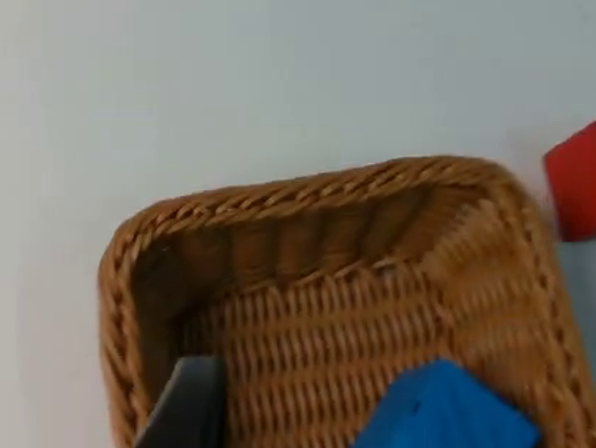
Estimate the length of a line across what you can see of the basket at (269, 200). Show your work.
Actual size ≈ 20.1 cm
Opposite edges: (100, 325), (576, 325)
Size in pixels = 576 - 100 = 476 px
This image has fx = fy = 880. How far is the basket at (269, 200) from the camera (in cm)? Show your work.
Depth = focal length × actual size / size in pixels = 880 × 20.1 / 476 = 37.2 cm
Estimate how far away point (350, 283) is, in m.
0.432
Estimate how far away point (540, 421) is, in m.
0.387
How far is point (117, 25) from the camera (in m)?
0.466
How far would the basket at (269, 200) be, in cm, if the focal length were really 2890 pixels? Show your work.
Depth = focal length × actual size / size in pixels = 2890 × 20.1 / 476 = 122.0 cm
